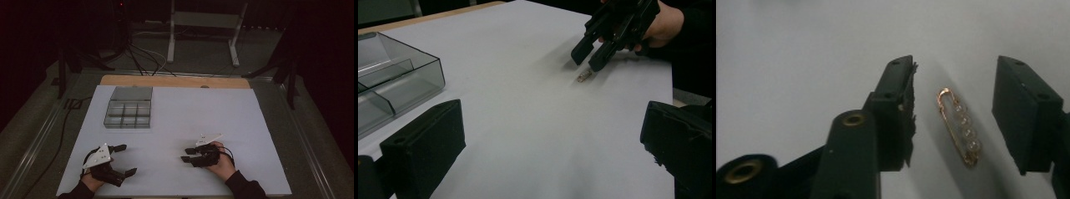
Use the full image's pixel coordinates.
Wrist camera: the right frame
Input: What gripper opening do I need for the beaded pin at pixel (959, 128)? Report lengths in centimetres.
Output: 1.2 centimetres.
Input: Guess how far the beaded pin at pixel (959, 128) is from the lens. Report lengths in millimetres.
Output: 122 millimetres.
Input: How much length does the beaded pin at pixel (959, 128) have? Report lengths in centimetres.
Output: 4.0 centimetres.
